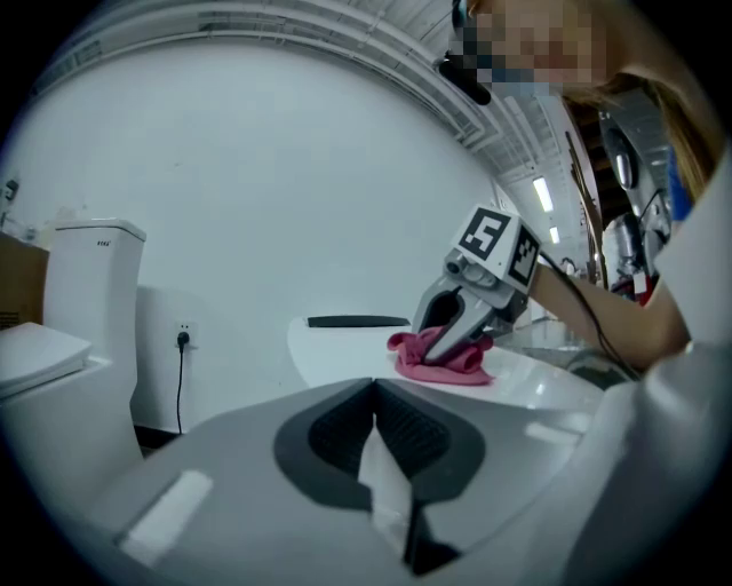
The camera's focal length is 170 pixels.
Using depth, how far is pixel [512, 287] from pixel [408, 252]? [cm]
Answer: 78
How far does pixel [435, 179] lie from the point of view of this shot? [cm]
Answer: 114
What is the distance between the camera and pixel [512, 287]? [cm]
Answer: 14
Compare the depth of pixel [432, 181] and pixel [376, 385]; which is closer to the camera?
Answer: pixel [376, 385]
From where this photo was taken, how far away is pixel [419, 210]? [cm]
Answer: 98
Camera distance of pixel [408, 252]? [cm]
Answer: 89
Find the distance between pixel [394, 282] and the camera. [cm]
Answer: 82
